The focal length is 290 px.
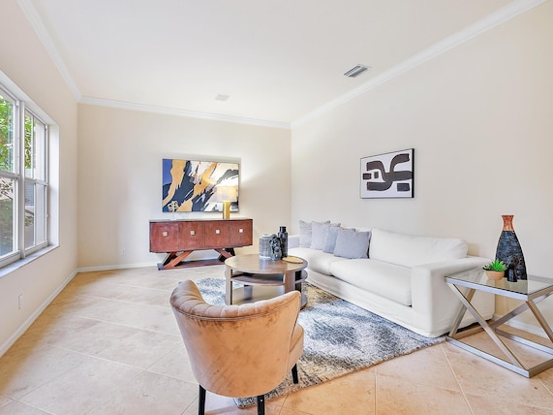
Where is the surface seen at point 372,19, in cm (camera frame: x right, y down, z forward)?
(88, -174, 273)

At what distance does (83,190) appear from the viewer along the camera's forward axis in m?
4.55

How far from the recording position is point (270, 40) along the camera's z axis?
119 inches

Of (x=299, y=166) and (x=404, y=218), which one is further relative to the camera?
(x=299, y=166)

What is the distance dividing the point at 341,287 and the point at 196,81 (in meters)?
3.31

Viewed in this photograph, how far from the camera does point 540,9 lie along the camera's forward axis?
8.15ft

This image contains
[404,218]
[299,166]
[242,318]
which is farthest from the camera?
[299,166]

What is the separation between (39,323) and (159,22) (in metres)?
3.03

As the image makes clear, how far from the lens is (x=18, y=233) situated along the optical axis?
8.48 ft

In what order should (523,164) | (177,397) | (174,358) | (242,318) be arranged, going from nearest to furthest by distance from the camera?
(242,318) → (177,397) → (174,358) → (523,164)

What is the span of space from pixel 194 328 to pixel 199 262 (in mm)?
4096

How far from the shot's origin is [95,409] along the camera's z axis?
5.13ft

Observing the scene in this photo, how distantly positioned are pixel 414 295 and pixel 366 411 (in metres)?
1.20

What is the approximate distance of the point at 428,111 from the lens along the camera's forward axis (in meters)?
3.40

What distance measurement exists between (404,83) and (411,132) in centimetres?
63

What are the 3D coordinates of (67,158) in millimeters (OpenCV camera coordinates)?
(-2885, -673, 3893)

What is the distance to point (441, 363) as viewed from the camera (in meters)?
2.13

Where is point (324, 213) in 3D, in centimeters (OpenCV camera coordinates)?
(84, 11, 512)

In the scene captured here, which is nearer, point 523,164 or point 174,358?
point 174,358

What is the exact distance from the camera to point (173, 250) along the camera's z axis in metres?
4.68

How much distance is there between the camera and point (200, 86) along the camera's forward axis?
4163mm

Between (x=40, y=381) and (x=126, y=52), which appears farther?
(x=126, y=52)

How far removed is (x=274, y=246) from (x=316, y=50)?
2228 millimetres
